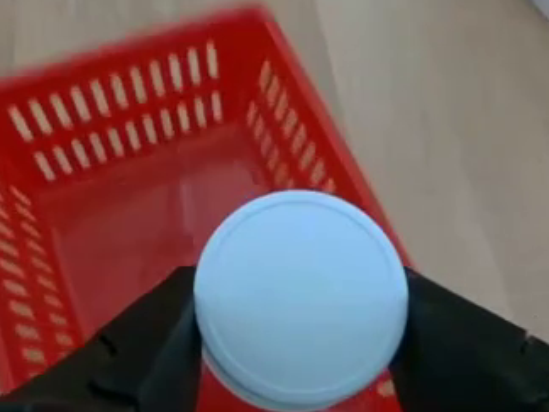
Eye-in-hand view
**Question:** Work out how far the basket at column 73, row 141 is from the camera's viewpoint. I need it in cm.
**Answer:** approximately 20.0 cm

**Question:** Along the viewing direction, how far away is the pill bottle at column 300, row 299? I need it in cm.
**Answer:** approximately 8.9 cm

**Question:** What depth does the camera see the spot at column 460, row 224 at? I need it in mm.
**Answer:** approximately 227 mm

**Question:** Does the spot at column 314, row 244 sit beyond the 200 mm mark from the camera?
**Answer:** no

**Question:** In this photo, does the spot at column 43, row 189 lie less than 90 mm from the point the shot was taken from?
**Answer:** no

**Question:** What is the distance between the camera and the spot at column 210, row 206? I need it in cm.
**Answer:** approximately 21.6 cm

